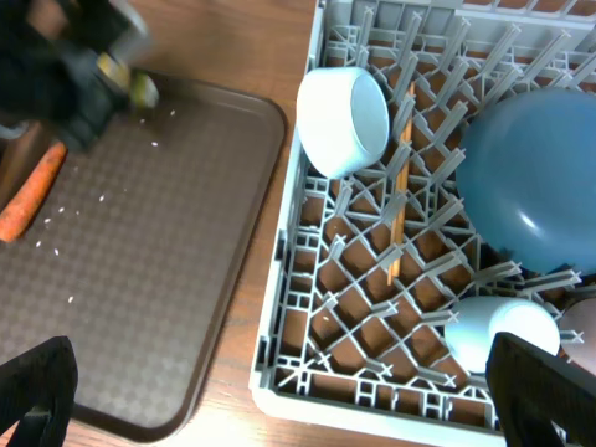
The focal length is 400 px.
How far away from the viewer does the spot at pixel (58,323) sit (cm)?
Seen from the camera, the spot at pixel (58,323) lies at a depth of 43.4cm.
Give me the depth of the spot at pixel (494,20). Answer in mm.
Seen from the camera, the spot at pixel (494,20) lies at a depth of 491mm.
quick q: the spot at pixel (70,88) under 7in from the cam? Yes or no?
No.
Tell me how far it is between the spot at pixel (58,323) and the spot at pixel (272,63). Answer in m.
The distance of the spot at pixel (58,323) from the spot at pixel (272,63) is about 0.409m.
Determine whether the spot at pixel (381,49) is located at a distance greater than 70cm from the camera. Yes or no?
No.
